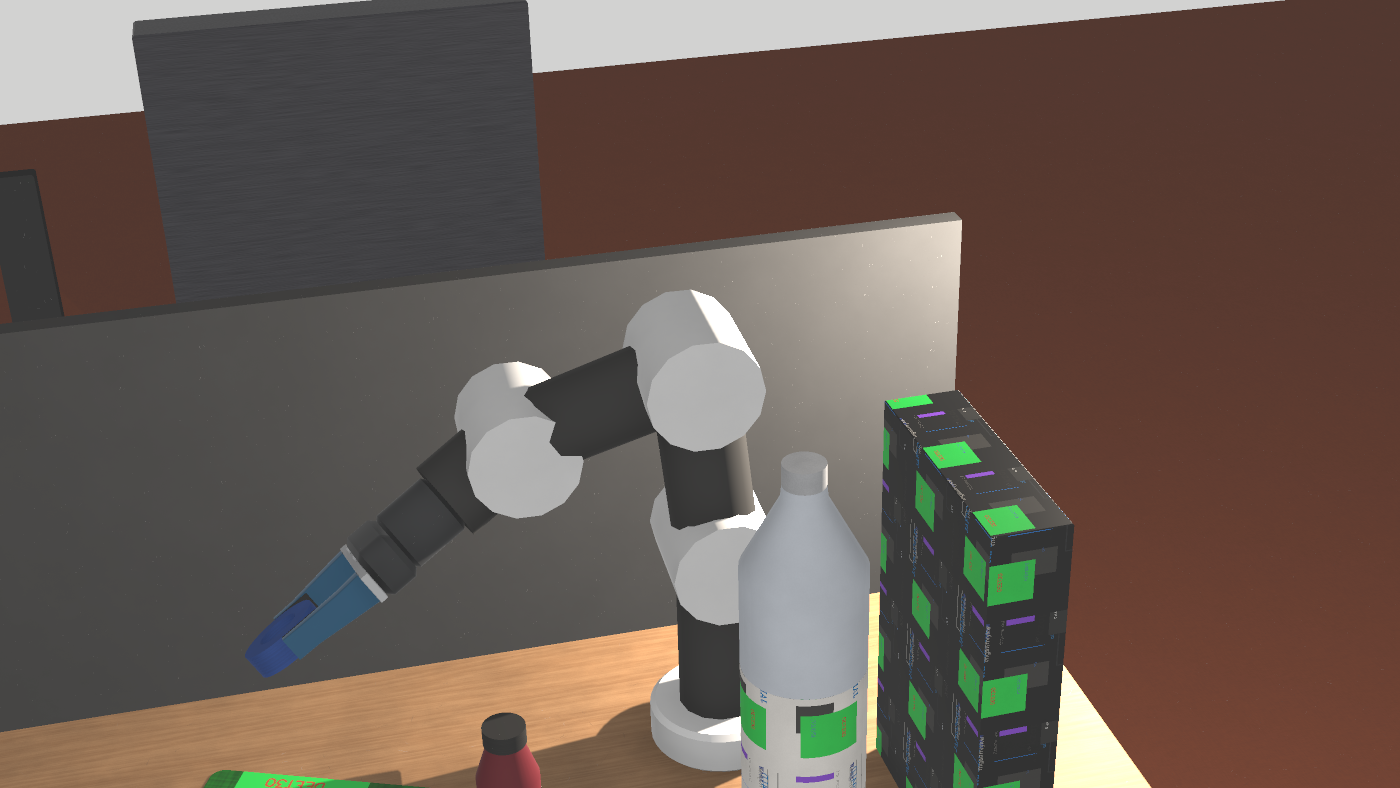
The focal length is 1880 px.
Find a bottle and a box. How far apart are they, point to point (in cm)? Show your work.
Bottle: at (803, 640), depth ~ 122.6 cm
Box: at (967, 604), depth ~ 120.3 cm
Gap across the image ~ 10.7 cm
Depth gap = 122.6 - 120.3 = 2.3 cm
Distance = sqrt(gap across the image**2 + depth gap**2) = sqrt(10.7**2 + 2.3**2) = 10.9 cm
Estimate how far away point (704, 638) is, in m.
1.397
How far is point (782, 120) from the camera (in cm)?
523.0
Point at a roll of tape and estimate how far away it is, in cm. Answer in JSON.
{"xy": [272, 643], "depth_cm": 132.0}
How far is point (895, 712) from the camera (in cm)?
138.6
